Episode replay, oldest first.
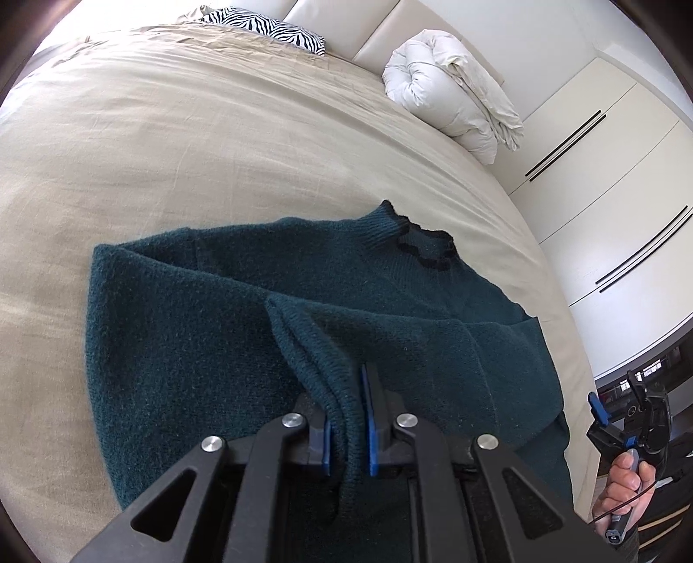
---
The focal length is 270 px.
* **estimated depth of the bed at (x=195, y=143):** 6 inches
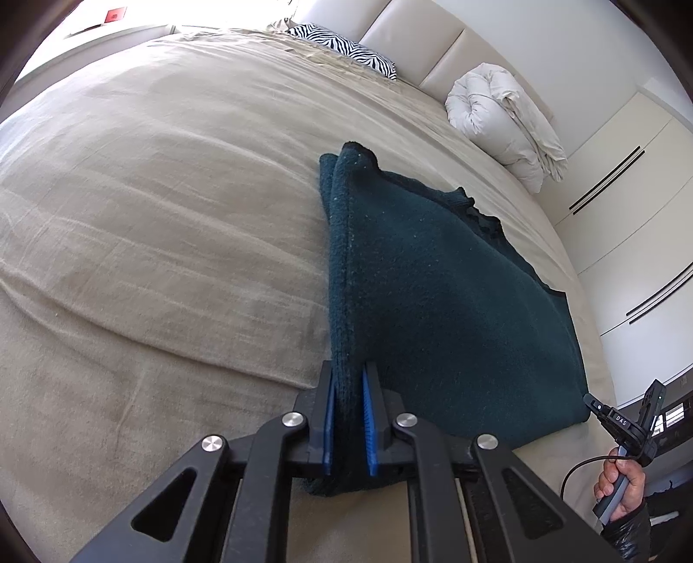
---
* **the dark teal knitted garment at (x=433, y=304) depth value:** 7 inches
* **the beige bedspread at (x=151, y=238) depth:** 4 inches
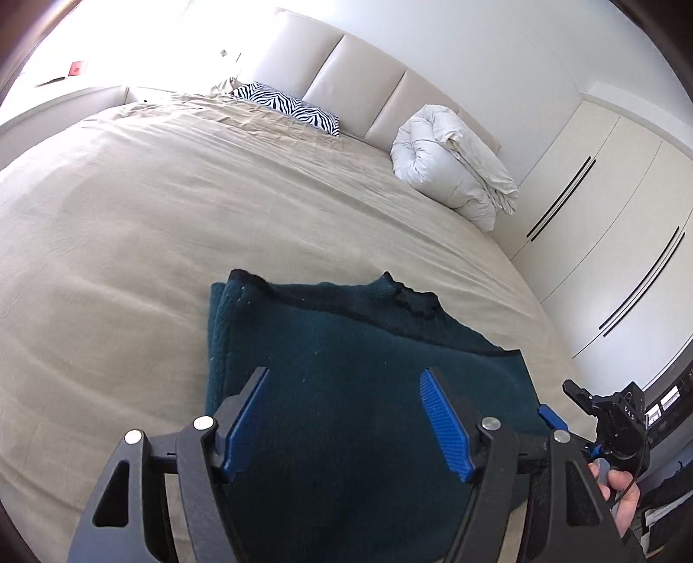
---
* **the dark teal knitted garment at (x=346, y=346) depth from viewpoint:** 9 inches
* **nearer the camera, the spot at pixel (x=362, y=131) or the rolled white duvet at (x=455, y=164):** the rolled white duvet at (x=455, y=164)
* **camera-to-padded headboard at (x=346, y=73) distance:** 45 inches
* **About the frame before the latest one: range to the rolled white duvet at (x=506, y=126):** 33 inches
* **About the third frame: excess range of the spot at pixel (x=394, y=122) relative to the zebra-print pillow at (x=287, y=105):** 13 inches
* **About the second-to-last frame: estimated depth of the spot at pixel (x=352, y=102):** 15 inches
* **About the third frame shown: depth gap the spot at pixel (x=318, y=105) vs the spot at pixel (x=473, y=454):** 47 inches
